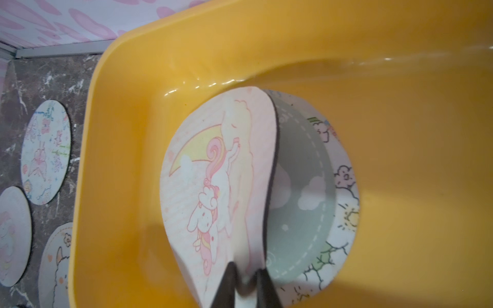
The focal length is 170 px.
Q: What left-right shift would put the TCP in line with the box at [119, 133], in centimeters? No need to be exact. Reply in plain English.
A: The lateral offset of the box at [119, 133] from the gripper fingertips is 14 cm left.
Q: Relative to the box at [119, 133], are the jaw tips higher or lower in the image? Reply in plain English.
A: In the image, the jaw tips appear lower than the box at [119, 133].
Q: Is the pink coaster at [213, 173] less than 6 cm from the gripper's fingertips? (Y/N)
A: N.
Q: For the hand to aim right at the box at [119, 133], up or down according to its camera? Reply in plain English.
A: Pointing the TCP at the box at [119, 133] means moving it in the image up.
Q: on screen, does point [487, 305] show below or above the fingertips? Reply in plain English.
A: Point [487, 305] appears below the fingertips in the photo.
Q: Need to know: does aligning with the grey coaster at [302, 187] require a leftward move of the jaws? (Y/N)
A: N.
